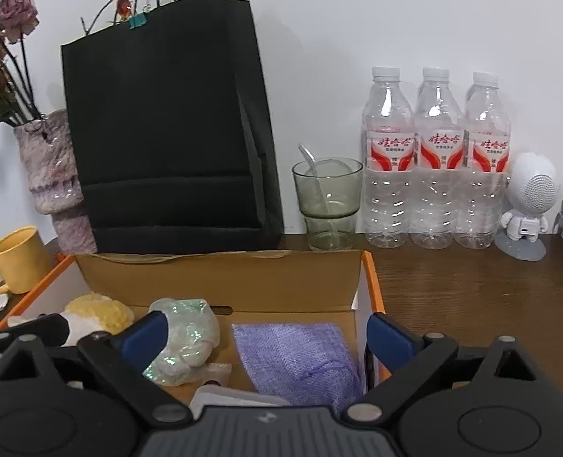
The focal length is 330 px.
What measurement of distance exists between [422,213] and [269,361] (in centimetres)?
27.4

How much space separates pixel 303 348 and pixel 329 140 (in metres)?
0.276

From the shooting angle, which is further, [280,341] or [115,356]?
[280,341]

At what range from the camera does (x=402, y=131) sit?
346 mm

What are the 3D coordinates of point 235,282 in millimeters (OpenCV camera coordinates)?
(-44, 52, 315)

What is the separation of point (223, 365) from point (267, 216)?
18.2 cm

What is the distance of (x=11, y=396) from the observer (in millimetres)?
45

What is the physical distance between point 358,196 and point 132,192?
279 millimetres

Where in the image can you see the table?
(491, 317)

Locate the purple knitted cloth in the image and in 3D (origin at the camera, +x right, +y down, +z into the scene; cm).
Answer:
[298, 357], at (1.4, 10.0, 24.4)

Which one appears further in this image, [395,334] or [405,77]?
[405,77]

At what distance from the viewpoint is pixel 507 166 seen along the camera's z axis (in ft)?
1.097

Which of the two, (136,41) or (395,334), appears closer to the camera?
(395,334)

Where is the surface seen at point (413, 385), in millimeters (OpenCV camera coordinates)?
(30, 35, 64)

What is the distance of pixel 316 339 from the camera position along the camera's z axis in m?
0.261

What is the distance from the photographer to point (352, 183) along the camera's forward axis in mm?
374

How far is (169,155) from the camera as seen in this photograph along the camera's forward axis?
0.350 meters

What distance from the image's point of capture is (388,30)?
0.337 m

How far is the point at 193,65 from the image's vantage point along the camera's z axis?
297 mm
